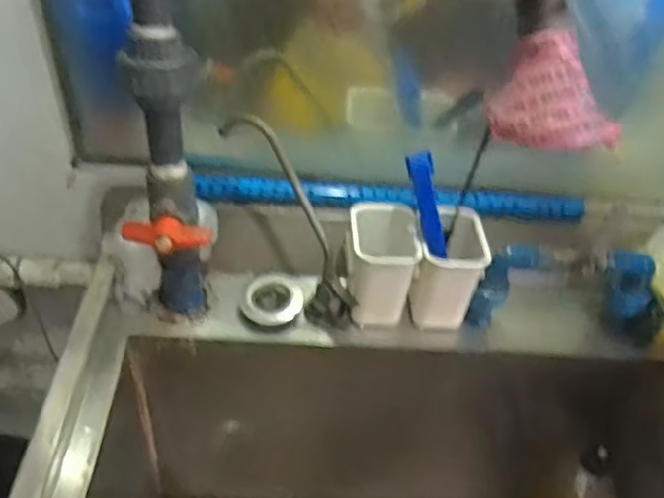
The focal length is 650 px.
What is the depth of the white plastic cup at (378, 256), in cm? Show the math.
Opposite edges: (383, 202), (383, 326)
True span ≈ 13.8 cm
Apparent span = 326 - 202 = 124 px
Distance = focal length · true span / apparent span = 650 · 13.8 / 124 = 72.3 cm
